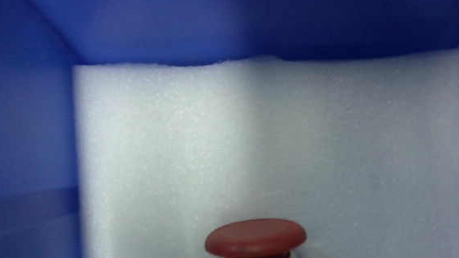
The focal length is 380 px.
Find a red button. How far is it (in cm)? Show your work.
Pixel: (254, 238)
Edges: (205, 244), (305, 234)
Apparent span = sqrt((305 - 205)**2 + (244 - 234)**2) = 100 px
True span ~ 3.7 cm
Distance = focal length * true span / apparent span = 380 * 3.7 / 100 = 14.1 cm
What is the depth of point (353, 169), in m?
0.161
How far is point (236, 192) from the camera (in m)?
0.164
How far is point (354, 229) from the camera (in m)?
0.162
